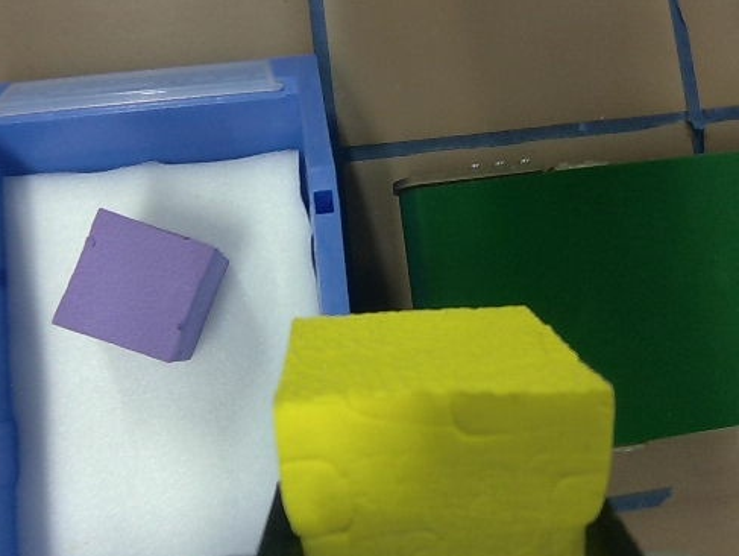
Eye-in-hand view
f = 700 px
For this image, determine the depth of point (225,187).
About 38.9 centimeters.

Estimate the distance from the camera to point (126,499).
About 36.4 centimeters.

Point (126,499) and point (474,81): distance?
About 31.5 centimeters.

Camera-to-point (550,47) range?
About 44.9 centimeters.

